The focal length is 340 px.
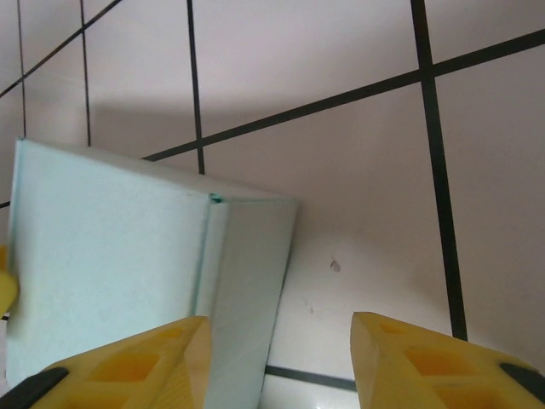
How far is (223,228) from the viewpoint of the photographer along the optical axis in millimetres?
98

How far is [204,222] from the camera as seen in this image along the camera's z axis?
0.100m

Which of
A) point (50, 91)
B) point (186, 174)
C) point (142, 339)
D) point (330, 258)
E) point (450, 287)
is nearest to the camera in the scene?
point (142, 339)

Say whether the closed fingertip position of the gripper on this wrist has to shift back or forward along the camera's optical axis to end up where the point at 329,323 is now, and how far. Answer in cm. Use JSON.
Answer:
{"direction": "forward", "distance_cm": 2.8}

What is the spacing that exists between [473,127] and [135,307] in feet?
0.405

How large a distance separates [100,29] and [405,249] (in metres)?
0.221

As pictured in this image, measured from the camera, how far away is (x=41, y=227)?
161 mm

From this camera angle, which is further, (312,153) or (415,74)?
(312,153)

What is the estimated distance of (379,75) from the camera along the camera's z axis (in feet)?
0.365

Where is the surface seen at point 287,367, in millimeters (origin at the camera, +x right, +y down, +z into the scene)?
(6, 63, 131)

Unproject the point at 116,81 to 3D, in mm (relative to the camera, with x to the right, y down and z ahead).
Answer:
(-93, -75, 199)

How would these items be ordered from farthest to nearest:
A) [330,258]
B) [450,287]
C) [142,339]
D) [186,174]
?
[186,174], [330,258], [450,287], [142,339]

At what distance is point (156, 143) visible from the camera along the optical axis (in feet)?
0.583

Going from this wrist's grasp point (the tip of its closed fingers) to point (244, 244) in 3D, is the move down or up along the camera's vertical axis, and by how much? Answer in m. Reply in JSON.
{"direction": "up", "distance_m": 0.023}

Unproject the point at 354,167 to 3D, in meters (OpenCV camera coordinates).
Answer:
(0.028, -0.014, 0.116)

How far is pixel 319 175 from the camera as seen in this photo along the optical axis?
12.4 cm

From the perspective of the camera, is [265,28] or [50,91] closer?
[265,28]

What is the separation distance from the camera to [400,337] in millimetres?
74

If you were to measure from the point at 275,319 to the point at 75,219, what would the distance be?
9.5 cm

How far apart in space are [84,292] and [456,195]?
0.471ft

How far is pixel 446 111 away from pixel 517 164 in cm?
2.4

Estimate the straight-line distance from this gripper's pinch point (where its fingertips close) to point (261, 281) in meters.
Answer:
0.028

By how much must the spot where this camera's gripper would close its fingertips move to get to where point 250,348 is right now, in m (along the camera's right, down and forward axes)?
(-0.010, 0.018, 0.031)

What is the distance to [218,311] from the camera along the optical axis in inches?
4.08

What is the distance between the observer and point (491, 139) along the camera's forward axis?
9.4 centimetres

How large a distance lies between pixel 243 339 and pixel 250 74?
0.346 feet
